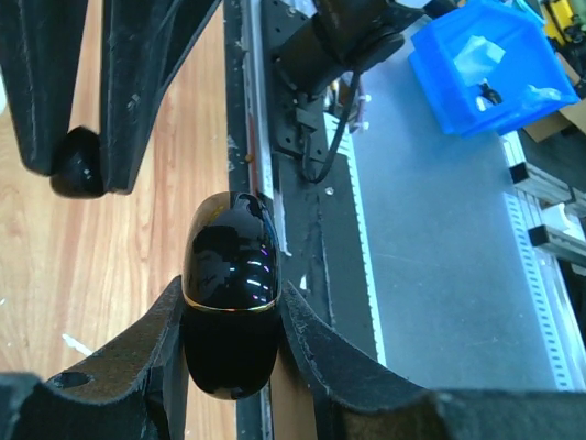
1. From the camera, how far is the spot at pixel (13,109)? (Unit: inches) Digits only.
3.8
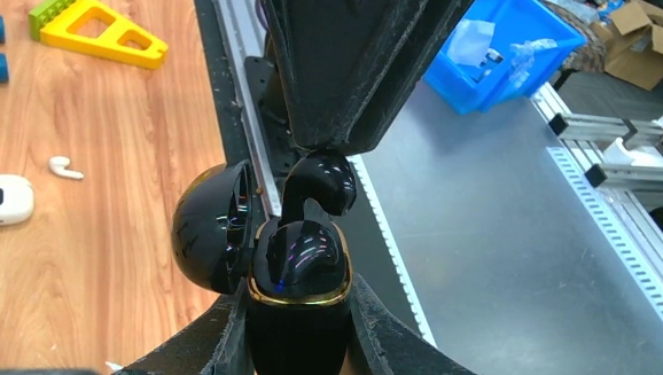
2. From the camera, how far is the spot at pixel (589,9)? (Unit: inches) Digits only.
136.8
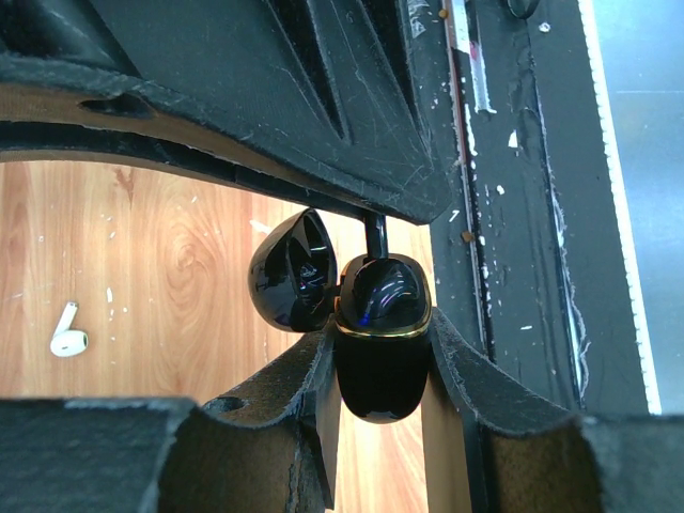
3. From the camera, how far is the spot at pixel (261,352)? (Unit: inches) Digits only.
12.0
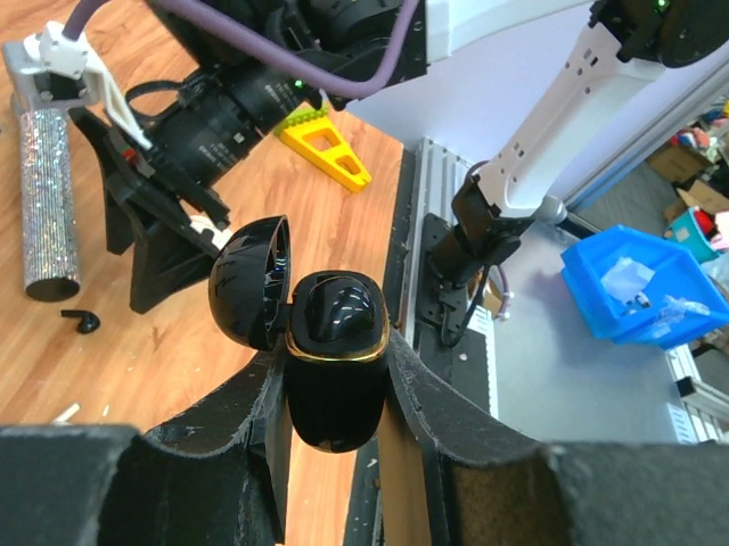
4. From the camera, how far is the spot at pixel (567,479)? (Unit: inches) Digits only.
1.4
